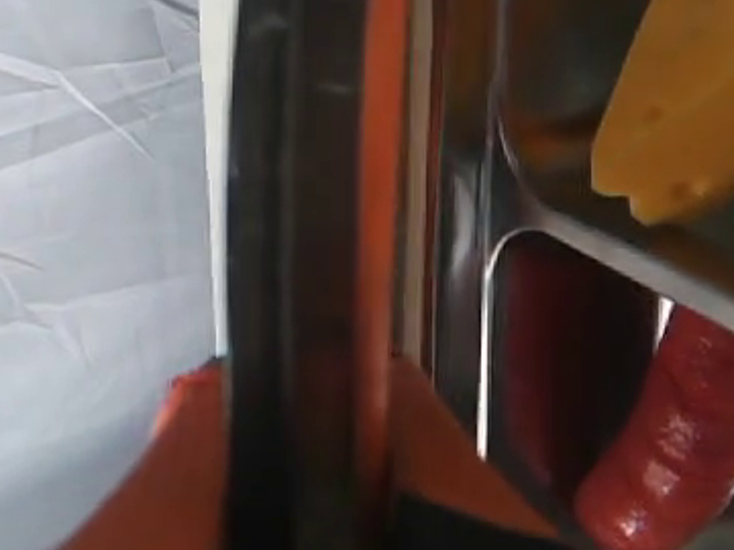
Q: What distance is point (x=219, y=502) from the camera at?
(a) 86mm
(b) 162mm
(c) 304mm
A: a
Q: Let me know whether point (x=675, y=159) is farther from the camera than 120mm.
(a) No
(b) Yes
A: b
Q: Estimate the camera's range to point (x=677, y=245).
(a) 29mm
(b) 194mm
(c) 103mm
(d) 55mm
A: b
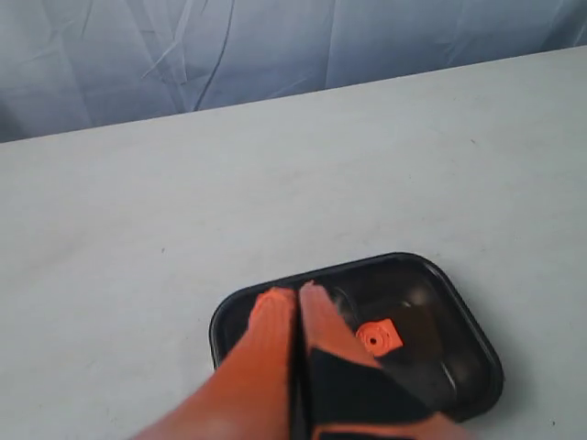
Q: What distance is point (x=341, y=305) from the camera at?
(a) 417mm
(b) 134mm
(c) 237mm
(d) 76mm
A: a
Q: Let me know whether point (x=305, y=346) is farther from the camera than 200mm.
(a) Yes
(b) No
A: b
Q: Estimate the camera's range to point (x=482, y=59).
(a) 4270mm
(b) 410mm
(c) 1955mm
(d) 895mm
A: d
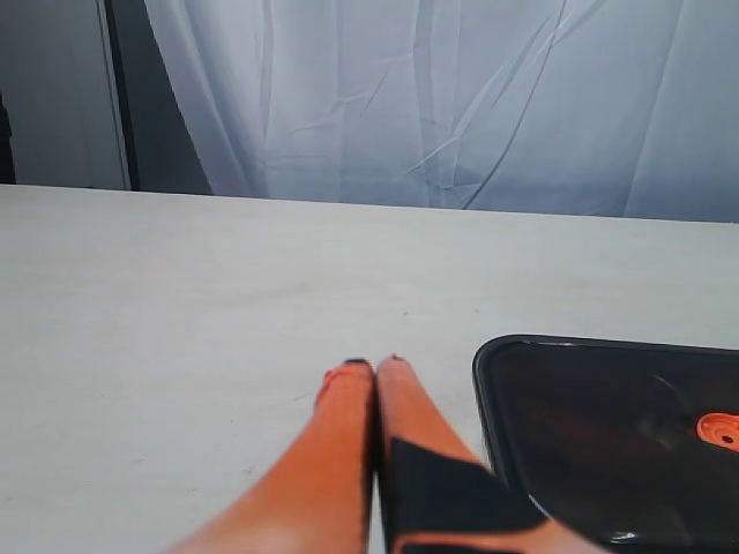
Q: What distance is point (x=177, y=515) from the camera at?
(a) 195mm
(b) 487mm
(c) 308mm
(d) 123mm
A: c
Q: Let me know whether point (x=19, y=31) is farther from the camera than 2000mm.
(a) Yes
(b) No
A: b
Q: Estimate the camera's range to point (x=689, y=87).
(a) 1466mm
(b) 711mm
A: b
